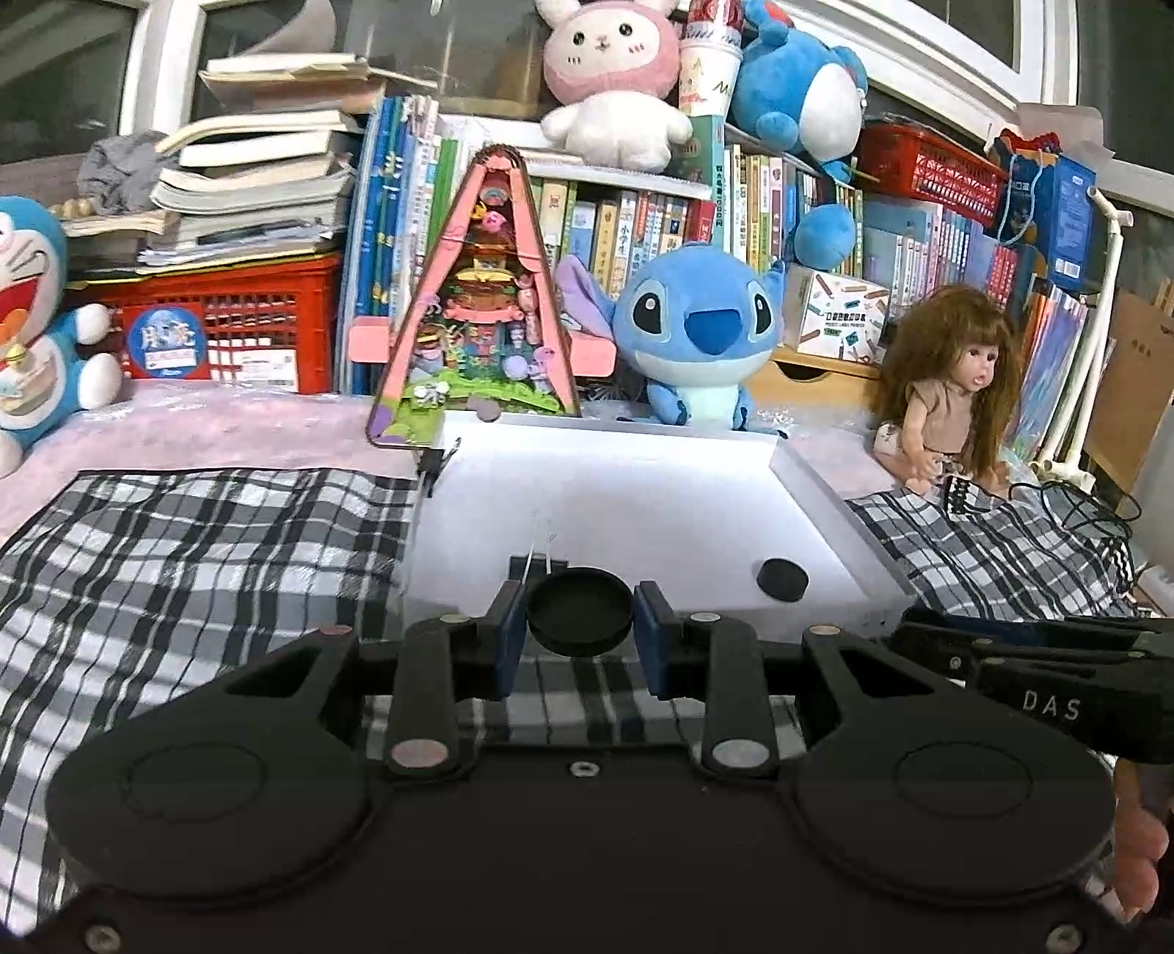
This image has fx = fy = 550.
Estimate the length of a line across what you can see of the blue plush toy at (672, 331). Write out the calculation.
True size ≈ 17.3 cm
Edge pixels: (583, 325), (778, 340)
Apparent size = √((778 - 583)² + (340 - 325)²) = 196 px
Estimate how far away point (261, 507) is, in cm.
31.9
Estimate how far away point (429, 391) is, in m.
0.43
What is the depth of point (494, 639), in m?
0.10
